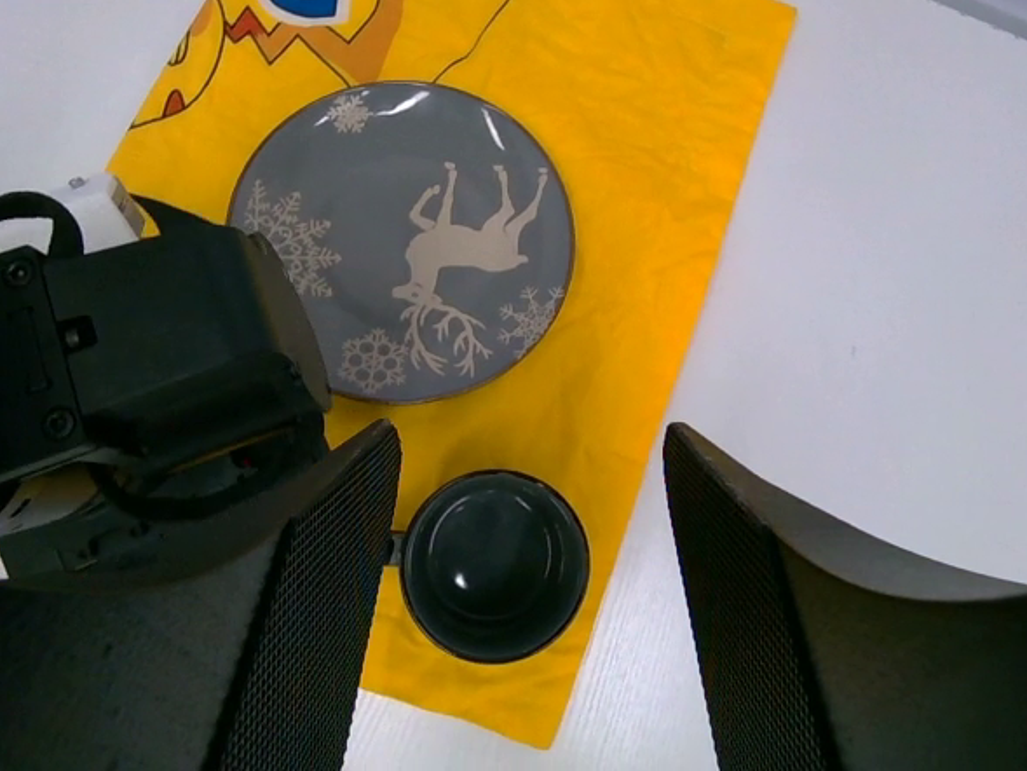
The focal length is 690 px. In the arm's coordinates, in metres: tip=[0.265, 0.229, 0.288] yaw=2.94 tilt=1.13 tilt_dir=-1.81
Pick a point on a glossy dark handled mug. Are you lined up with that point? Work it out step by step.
Glossy dark handled mug: at (492, 560)
Where the gripper would land, going straight down: (498, 485)
Gap right in the picture ≈ 0.000 m
Gap up in the picture ≈ -0.039 m
Picture right, in the arm's axes = (cos(yaw), sin(yaw)) = (cos(2.94), sin(2.94)) = (-0.980, 0.200)
Picture up, in the arm's axes = (-sin(yaw), cos(yaw)) = (-0.200, -0.980)
Move = gap right · picture right + gap up · picture up = 0.000 · (-0.980, 0.200) + (-0.039) · (-0.200, -0.980) = (0.008, 0.038) m
Goal = tip + move = (0.265, 0.229) + (0.008, 0.038) = (0.273, 0.267) m
Distance to move = √(0.008² + 0.038²) = 0.039 m
Lined up (within 0.02 m)? 0.039 ≥ 0.02, so no
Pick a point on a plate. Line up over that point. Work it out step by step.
Plate: at (410, 208)
Where the gripper would land, going straight down: (498, 485)
Gap right in the picture ≈ -0.058 m
Gap up in the picture ≈ 0.179 m
Picture right, in the arm's axes = (cos(yaw), sin(yaw)) = (cos(2.94), sin(2.94)) = (-0.980, 0.200)
Picture up, in the arm's axes = (-sin(yaw), cos(yaw)) = (-0.200, -0.980)
Move = gap right · picture right + gap up · picture up = -0.058 · (-0.980, 0.200) + 0.179 · (-0.200, -0.980) = (0.021, -0.187) m
Goal = tip + move = (0.265, 0.229) + (0.021, -0.187) = (0.286, 0.042) m
Distance to move = √(0.021² + (-0.187)²) = 0.188 m
Lined up already (within 0.02 m)? 0.188 ≥ 0.02, so no
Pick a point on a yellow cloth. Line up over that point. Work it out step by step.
Yellow cloth: at (628, 56)
Where the gripper would land, going straight down: (498, 485)
Gap right in the picture ≈ 0.090 m
Gap up in the picture ≈ 0.310 m
Picture right, in the arm's axes = (cos(yaw), sin(yaw)) = (cos(2.94), sin(2.94)) = (-0.980, 0.200)
Picture up, in the arm's axes = (-sin(yaw), cos(yaw)) = (-0.200, -0.980)
Move = gap right · picture right + gap up · picture up = 0.090 · (-0.980, 0.200) + 0.310 · (-0.200, -0.980) = (-0.150, -0.286) m
Goal = tip + move = (0.265, 0.229) + (-0.150, -0.286) = (0.115, -0.057) m
Distance to move = √((-0.150)² + (-0.286)²) = 0.323 m
Lined up already (within 0.02 m)? 0.323 ≥ 0.02, so no
